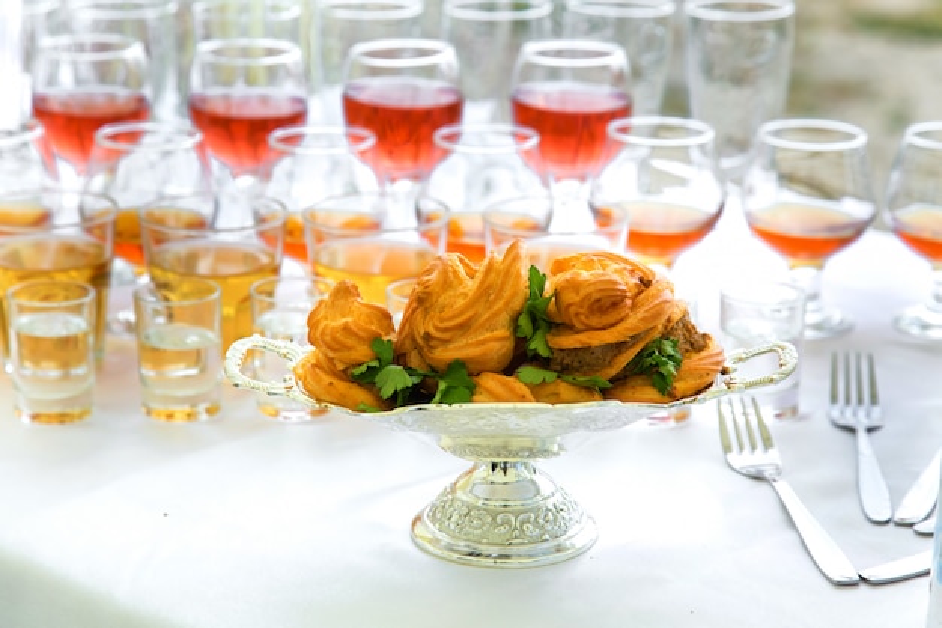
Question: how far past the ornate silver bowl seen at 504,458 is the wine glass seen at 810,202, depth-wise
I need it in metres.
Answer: 0.312

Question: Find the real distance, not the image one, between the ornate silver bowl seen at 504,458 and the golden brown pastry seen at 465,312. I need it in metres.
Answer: 0.084

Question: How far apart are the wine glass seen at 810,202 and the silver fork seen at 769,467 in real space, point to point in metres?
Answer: 0.274

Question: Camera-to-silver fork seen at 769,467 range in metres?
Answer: 1.198

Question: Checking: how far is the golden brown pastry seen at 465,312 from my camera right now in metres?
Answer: 1.068

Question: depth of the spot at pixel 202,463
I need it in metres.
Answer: 1.214

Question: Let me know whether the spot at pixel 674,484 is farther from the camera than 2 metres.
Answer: no

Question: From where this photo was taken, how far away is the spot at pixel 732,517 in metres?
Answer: 1.149

